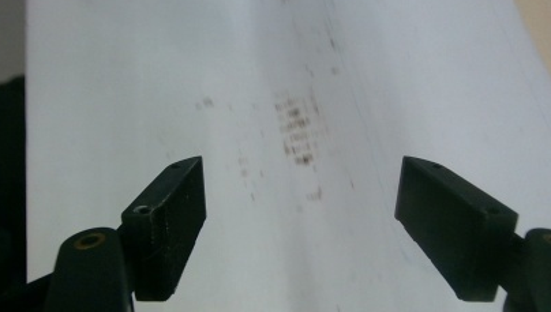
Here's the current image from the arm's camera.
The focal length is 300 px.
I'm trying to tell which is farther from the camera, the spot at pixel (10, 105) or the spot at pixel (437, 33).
the spot at pixel (10, 105)
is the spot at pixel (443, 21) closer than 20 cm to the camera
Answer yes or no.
no
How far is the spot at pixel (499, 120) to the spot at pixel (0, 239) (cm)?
53.9 cm
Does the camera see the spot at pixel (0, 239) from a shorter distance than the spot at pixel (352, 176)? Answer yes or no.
no
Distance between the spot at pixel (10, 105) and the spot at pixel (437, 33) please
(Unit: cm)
50.6 cm
